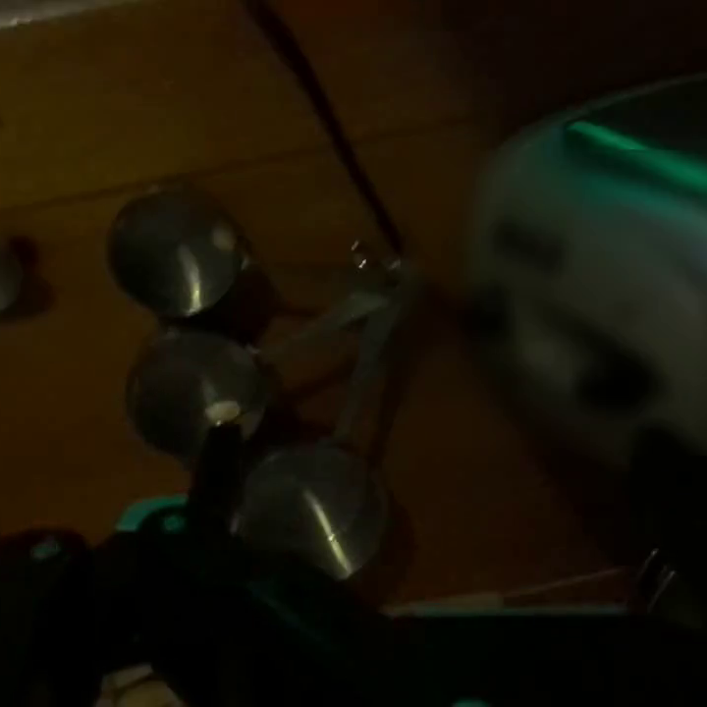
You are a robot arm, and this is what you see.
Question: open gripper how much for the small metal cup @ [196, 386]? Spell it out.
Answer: Seven centimetres

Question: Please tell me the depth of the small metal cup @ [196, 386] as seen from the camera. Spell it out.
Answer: Thirty-nine centimetres

